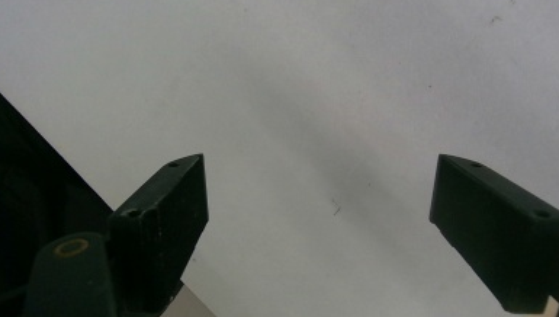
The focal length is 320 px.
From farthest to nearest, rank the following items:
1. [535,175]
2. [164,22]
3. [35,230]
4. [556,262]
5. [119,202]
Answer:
[35,230] → [119,202] → [164,22] → [535,175] → [556,262]

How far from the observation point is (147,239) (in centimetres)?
6.6

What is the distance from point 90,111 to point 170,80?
0.056 meters

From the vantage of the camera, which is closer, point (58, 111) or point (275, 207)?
point (275, 207)

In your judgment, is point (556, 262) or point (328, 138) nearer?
point (556, 262)

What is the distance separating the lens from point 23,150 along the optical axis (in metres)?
0.346

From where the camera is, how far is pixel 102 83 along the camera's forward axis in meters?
0.187

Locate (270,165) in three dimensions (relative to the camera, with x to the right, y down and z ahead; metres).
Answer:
(-0.004, 0.003, 0.171)

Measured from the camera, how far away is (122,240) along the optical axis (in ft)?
0.214

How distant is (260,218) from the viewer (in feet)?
0.578

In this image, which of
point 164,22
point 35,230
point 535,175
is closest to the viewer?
point 535,175

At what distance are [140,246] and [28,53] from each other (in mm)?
199

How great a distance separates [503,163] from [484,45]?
0.056 m

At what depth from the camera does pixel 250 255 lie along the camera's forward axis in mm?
180

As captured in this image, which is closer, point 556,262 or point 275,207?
point 556,262

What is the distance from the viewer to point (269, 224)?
175mm

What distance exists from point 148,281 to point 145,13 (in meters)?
0.158

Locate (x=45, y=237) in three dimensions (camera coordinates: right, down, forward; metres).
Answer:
(-0.232, 0.079, 0.320)

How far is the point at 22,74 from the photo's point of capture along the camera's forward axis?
19.9 cm

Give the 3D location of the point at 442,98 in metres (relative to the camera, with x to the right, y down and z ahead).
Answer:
(0.078, -0.029, 0.147)

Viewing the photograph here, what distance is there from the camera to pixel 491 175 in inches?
3.20

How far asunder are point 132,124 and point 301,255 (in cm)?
12.2

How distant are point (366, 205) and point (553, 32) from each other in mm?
114
